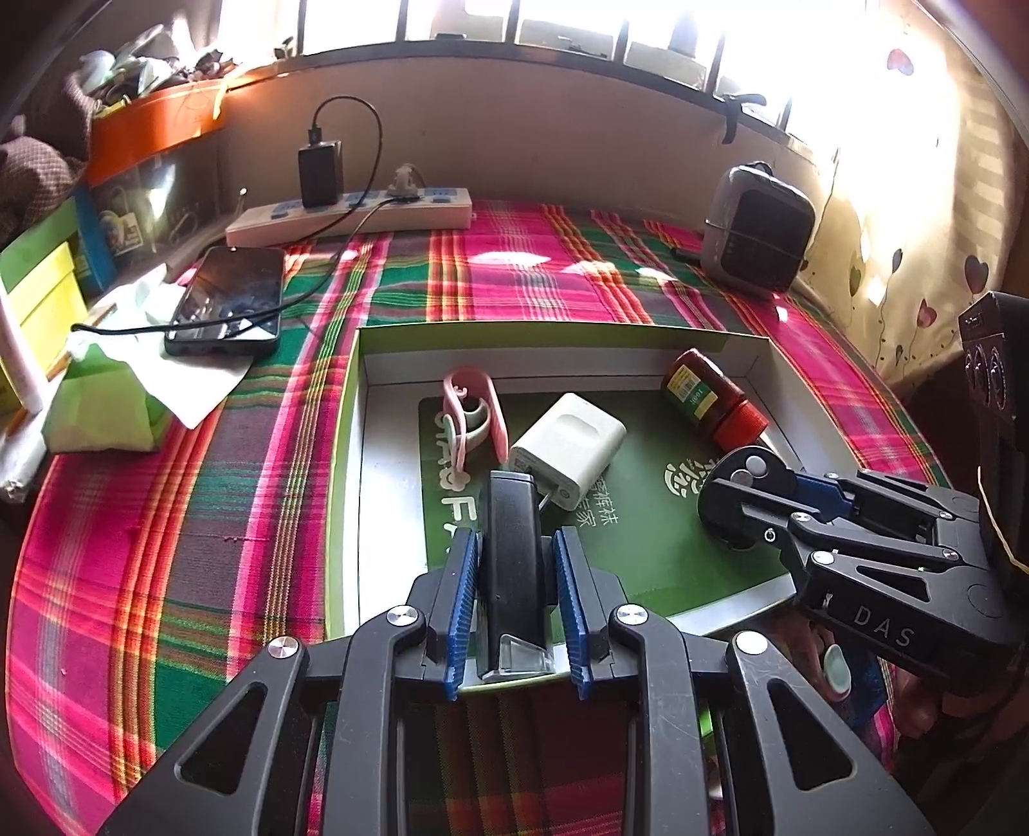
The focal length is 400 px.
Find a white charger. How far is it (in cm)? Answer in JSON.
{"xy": [570, 450], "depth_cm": 15.0}
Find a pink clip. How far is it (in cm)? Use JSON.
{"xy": [470, 411], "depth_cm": 17.3}
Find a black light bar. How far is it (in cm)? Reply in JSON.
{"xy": [512, 553], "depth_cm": 11.2}
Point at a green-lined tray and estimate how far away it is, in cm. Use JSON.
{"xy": [345, 489], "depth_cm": 12.4}
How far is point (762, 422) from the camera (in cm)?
16.4
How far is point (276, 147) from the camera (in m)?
0.353
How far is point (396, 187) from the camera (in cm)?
33.0
